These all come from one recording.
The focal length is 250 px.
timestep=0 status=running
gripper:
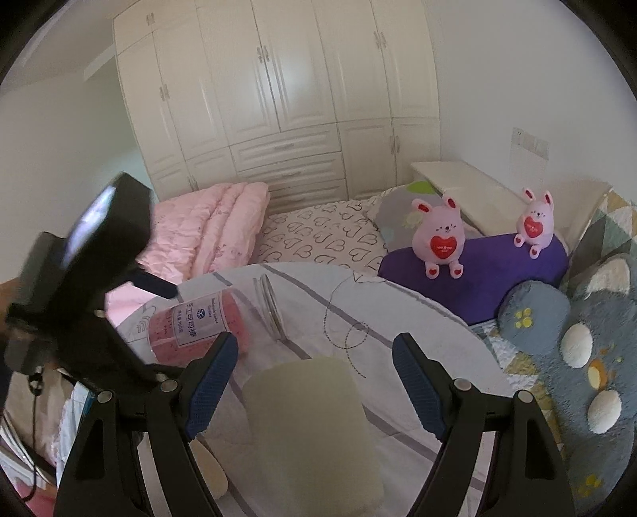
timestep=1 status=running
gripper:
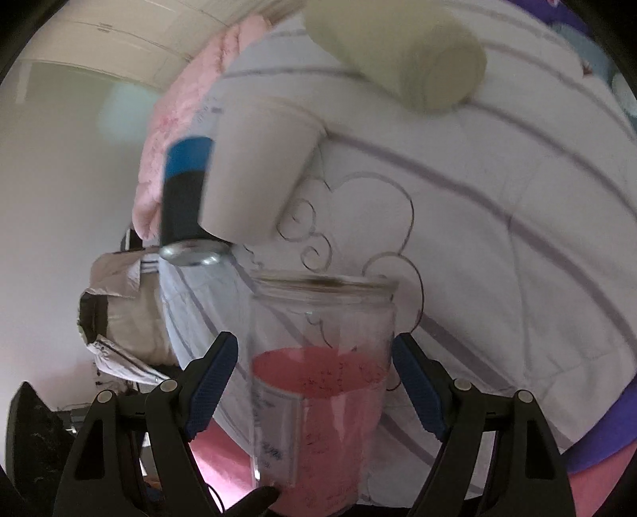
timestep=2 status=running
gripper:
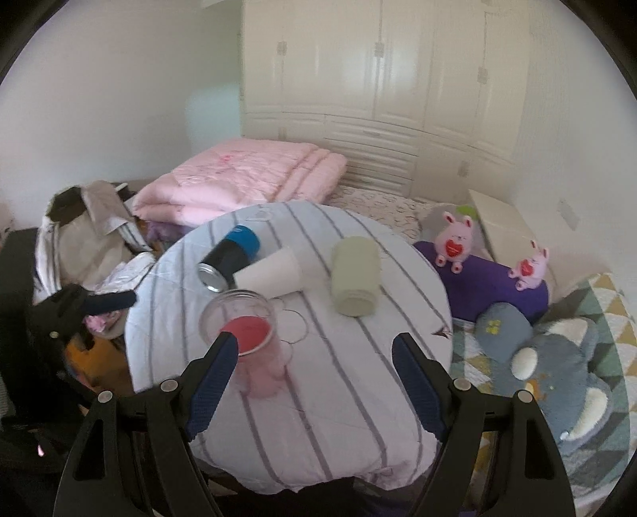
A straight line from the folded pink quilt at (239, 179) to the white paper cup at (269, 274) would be 90.1cm long.
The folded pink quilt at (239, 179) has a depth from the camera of 106.9cm.
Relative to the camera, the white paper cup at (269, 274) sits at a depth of 34.0cm.
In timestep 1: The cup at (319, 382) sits 8.4cm from the camera.
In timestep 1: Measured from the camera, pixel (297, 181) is 16.3cm away.
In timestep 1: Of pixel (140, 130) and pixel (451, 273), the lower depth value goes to pixel (451, 273).
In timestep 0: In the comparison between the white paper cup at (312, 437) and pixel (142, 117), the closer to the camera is the white paper cup at (312, 437).
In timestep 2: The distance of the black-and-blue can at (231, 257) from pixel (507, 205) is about 177.8cm.
